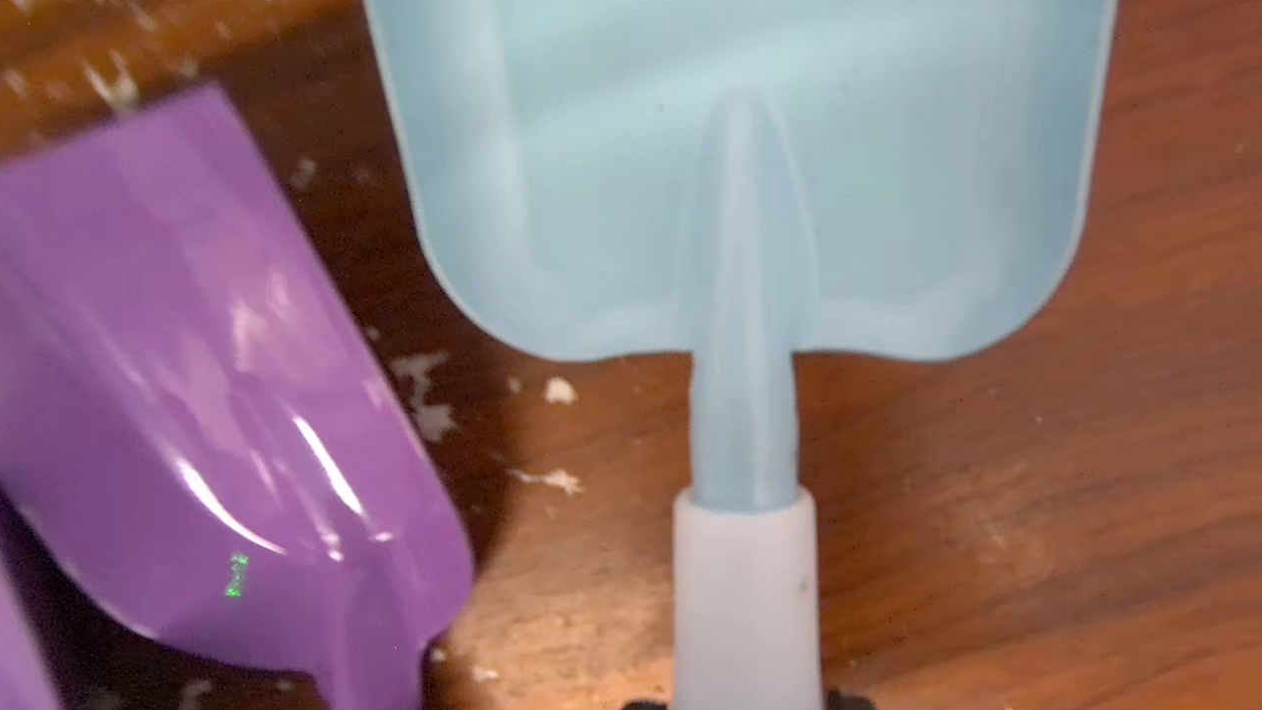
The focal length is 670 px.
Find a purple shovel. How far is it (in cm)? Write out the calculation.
Pixel: (101, 298)
Edge pixels: (119, 619), (421, 448)
Apparent size = √((421 - 119)² + (619 - 448)²) = 347 px
Actual size ≈ 5.5 cm
Depth = focal length · actual size / apparent size = 670 · 5.5 / 347 = 10.6 cm
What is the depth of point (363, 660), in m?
0.113
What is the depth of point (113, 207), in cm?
9.5
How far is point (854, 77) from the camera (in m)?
0.097
